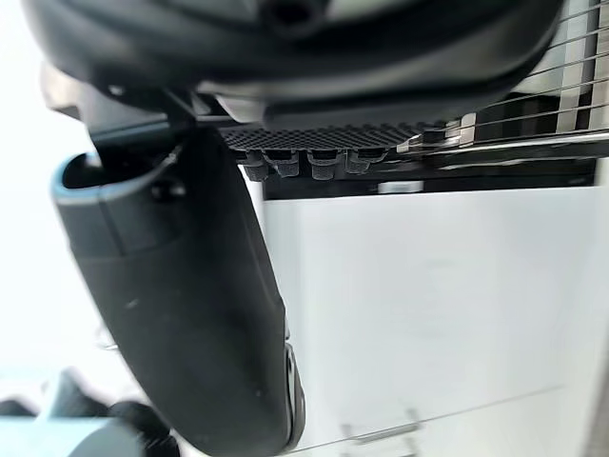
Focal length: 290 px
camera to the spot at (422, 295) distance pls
45.2 cm
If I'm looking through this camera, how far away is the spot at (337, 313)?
41.8 cm
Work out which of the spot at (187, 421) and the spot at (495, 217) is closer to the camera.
the spot at (187, 421)
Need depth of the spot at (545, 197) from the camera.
47.9 cm
